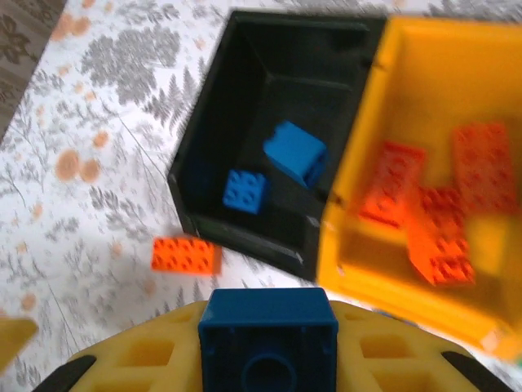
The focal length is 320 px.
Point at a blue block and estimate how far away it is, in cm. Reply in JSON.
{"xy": [245, 189], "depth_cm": 27.2}
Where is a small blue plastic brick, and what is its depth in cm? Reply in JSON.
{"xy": [269, 339], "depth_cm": 7.2}
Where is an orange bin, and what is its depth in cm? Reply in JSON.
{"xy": [443, 75], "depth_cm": 21.6}
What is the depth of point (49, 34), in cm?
51.6
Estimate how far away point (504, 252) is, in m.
0.211
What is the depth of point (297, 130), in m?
0.253
